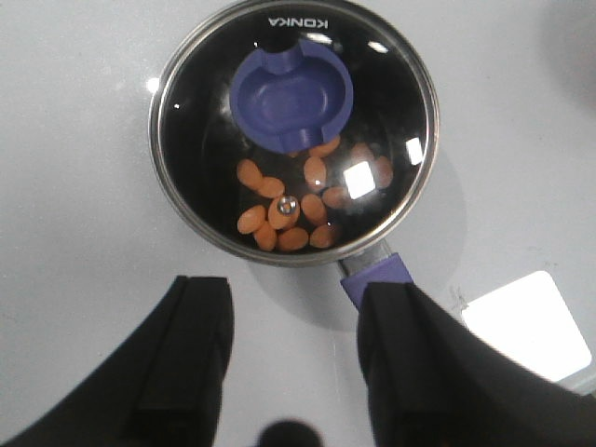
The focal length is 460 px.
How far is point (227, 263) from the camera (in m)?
0.351
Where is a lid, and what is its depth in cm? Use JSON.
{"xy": [294, 112], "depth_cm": 22.8}
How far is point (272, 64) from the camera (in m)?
0.234
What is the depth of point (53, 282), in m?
0.356
